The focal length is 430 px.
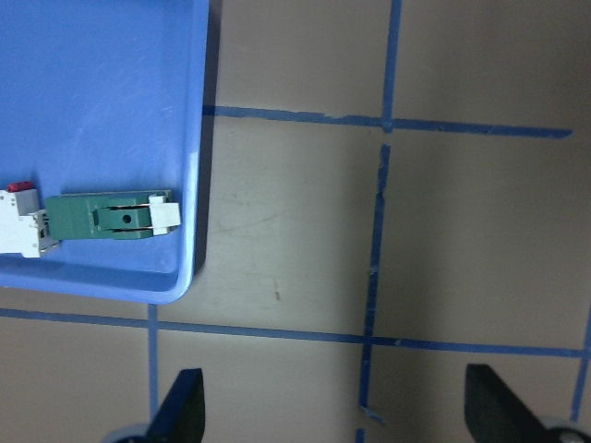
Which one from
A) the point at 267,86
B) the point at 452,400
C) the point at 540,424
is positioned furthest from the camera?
the point at 452,400

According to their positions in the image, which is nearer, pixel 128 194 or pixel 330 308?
pixel 128 194

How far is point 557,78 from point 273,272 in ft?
1.133

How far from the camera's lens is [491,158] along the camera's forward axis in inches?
17.14

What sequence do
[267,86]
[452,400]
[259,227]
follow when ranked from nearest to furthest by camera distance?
[267,86], [259,227], [452,400]

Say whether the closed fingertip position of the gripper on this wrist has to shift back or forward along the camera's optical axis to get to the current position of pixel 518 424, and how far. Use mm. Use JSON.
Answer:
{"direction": "back", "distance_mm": 50}

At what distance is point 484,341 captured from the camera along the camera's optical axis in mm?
473

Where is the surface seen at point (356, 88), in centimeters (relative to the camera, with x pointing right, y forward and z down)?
(5.9, 42.6, -13.4)

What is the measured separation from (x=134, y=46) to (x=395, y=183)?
0.296m

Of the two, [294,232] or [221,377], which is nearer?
[294,232]

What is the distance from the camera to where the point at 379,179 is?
0.442 metres

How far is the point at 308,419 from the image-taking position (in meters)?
0.496

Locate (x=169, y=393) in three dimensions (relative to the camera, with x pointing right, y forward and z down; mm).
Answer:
(-38, 128, 51)

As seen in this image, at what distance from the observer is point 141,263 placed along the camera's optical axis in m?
0.465

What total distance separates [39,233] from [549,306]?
54.0 centimetres

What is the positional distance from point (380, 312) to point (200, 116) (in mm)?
278

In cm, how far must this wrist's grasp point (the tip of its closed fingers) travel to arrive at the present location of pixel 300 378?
34.8

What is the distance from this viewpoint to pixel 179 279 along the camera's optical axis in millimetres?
436

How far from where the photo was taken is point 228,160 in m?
0.443

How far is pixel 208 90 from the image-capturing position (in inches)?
16.95

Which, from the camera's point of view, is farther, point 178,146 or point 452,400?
point 452,400

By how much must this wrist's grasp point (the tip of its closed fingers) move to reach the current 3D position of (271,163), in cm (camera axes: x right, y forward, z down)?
(-3.9, 28.2, -11.9)

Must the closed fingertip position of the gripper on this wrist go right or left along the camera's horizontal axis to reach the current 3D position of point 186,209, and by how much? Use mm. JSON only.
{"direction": "left", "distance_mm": 124}

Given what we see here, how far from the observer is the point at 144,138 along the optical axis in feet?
1.446

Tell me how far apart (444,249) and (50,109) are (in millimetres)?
434

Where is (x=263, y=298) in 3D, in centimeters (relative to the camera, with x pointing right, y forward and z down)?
(-3.8, 47.0, 8.3)

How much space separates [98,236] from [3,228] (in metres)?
0.095
